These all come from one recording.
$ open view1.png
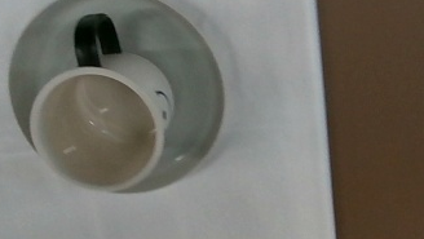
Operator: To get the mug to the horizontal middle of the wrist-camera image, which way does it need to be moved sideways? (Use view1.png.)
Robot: Right.
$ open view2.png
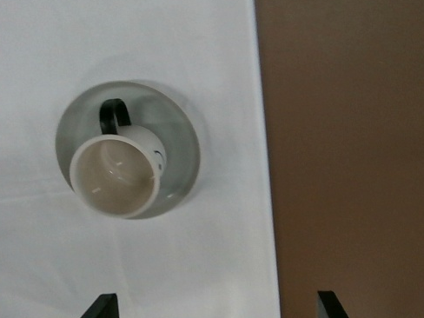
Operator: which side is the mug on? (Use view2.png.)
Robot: Left.
